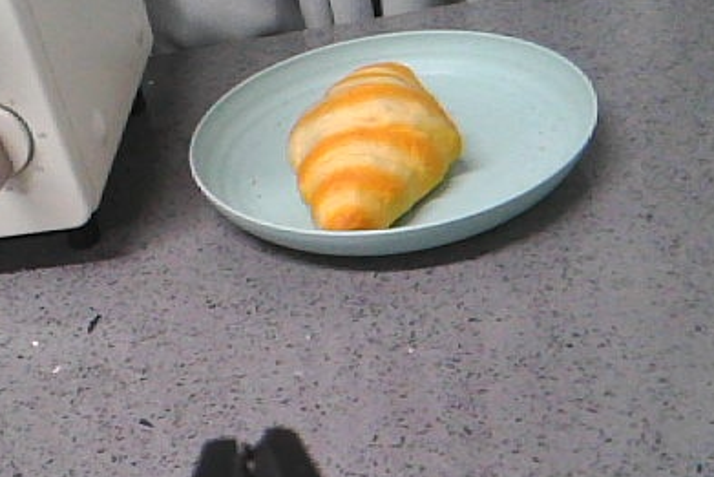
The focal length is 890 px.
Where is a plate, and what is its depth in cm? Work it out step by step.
Position in the image: (521, 103)
Endpoints: (193, 176), (595, 109)
Apparent size = sqrt((595 - 193)^2 + (176 - 109)^2) = 408 px
Physical size ≈ 19.4 cm
Depth = focal length * physical size / apparent size = 890 * 19.4 / 408 = 42.3 cm
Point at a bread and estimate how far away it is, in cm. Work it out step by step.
Position in the image: (375, 145)
Endpoints: (305, 202), (431, 96)
Apparent size = sqrt((431 - 305)^2 + (202 - 96)^2) = 165 px
Physical size ≈ 8.0 cm
Depth = focal length * physical size / apparent size = 890 * 8.0 / 165 = 43.2 cm
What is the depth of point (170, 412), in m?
0.345
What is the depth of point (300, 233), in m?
0.389
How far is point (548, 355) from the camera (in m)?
0.331
